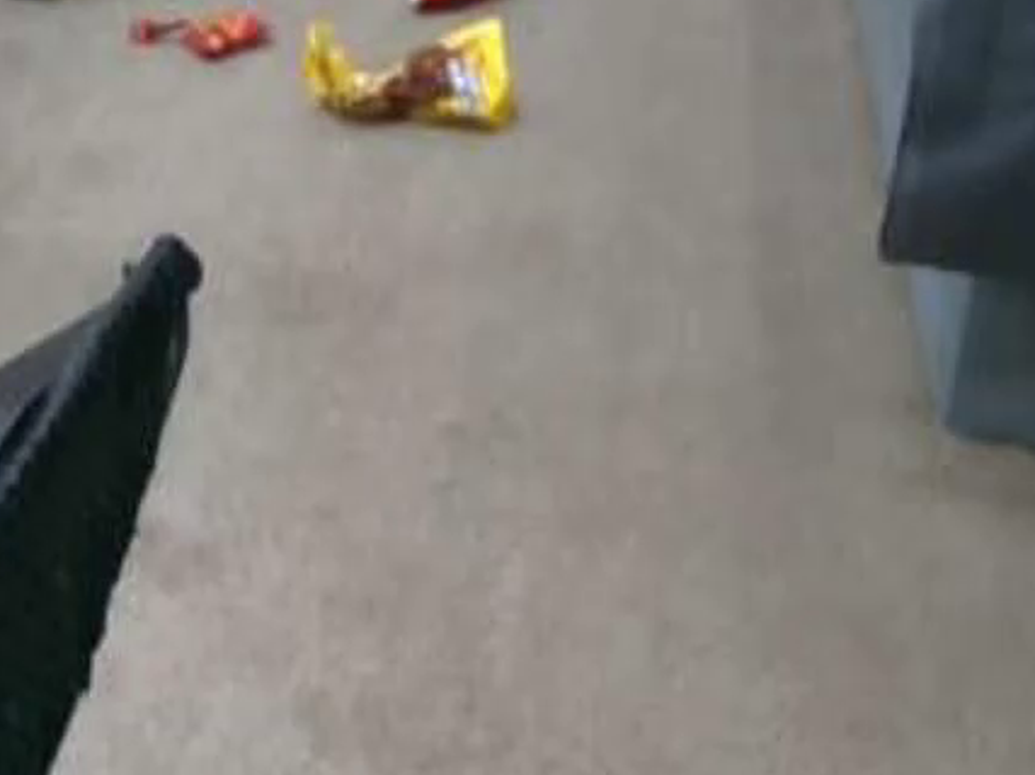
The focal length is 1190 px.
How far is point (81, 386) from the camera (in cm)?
9.6
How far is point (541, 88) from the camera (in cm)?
110.3
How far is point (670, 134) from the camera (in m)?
1.054
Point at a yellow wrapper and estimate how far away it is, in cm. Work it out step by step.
Position in the image: (456, 83)
Opposite edges: (304, 77), (510, 74)
Span in the image = √((510 − 304)² + (77 − 74)²) = 206 px
Actual span ≈ 17.8 cm
Distance from the camera = focal length × actual span / span in the image = 1190 × 17.8 / 206 = 102.8 cm
